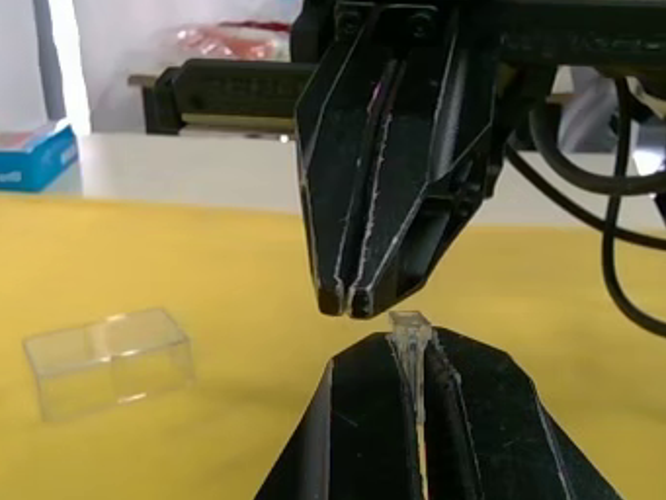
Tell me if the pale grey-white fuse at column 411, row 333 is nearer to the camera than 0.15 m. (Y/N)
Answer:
Y
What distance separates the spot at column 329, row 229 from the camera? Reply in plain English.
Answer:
Close to 0.114 m.
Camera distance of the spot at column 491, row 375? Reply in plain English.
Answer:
0.080 m.
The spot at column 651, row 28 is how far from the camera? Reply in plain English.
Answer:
Approximately 0.157 m.
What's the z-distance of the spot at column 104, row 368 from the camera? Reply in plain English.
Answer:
Roughly 0.342 m from the viewpoint.
